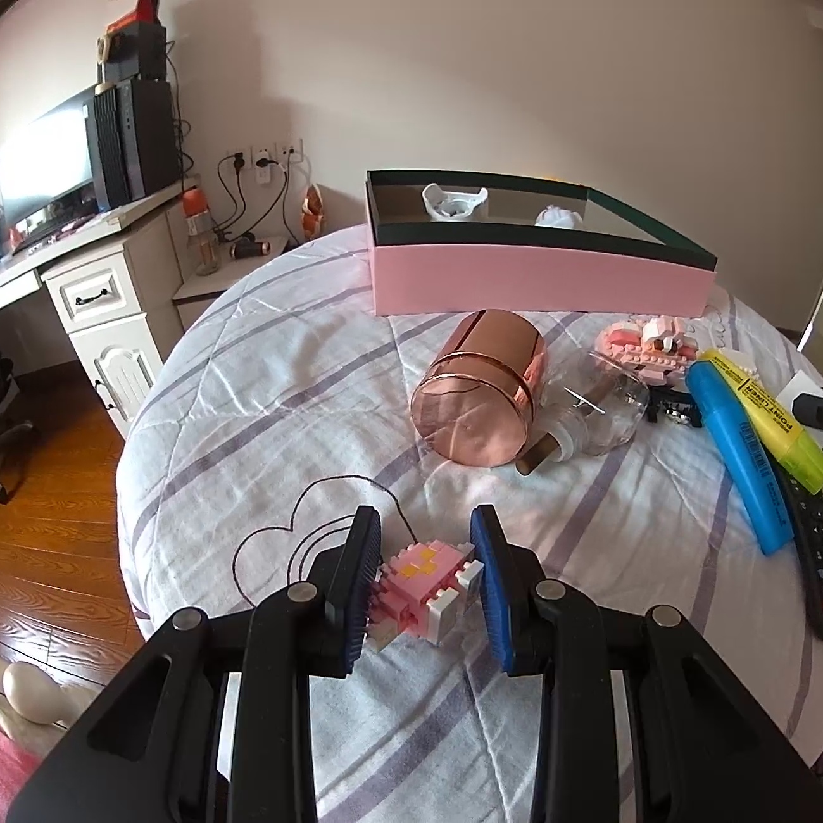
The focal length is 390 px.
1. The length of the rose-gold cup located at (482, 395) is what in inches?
2.6 inches
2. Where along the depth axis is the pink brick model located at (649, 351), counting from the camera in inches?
6.0 inches
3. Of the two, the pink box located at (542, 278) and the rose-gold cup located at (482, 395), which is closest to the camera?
The rose-gold cup
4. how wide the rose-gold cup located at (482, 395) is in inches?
1.7 inches
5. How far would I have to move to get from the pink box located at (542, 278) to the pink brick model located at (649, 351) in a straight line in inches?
4.1 inches
